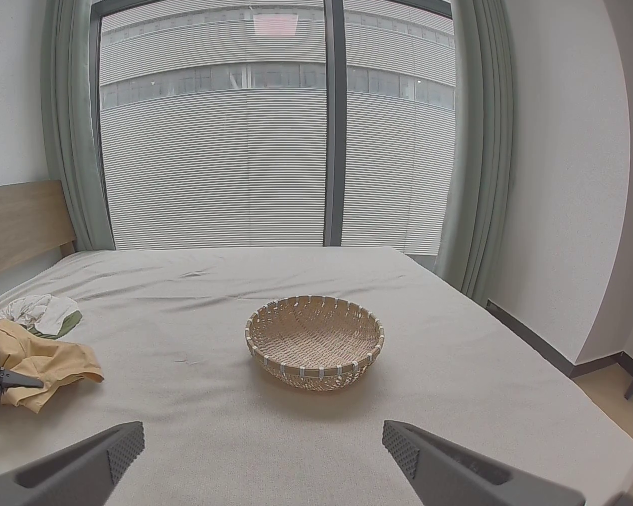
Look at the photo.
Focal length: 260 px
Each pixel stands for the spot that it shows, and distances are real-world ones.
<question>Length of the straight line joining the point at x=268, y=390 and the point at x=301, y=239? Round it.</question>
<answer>About 124 cm.</answer>
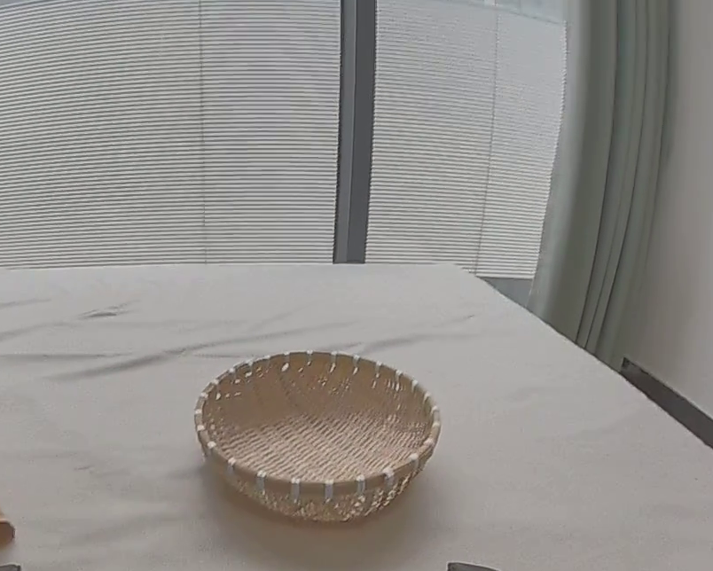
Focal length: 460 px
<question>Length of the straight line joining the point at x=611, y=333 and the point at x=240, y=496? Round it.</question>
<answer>About 165 cm.</answer>
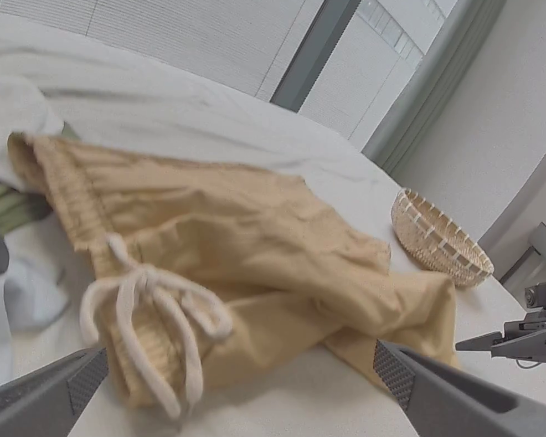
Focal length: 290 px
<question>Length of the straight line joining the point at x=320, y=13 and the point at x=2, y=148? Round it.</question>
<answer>About 153 cm.</answer>
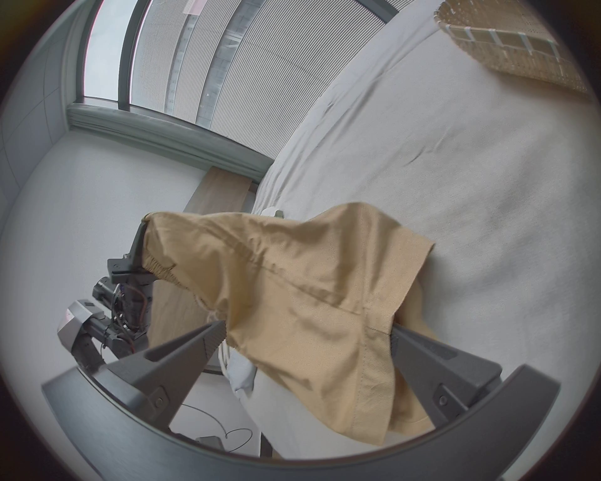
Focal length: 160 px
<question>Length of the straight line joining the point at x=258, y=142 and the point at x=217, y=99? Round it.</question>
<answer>About 47 cm.</answer>
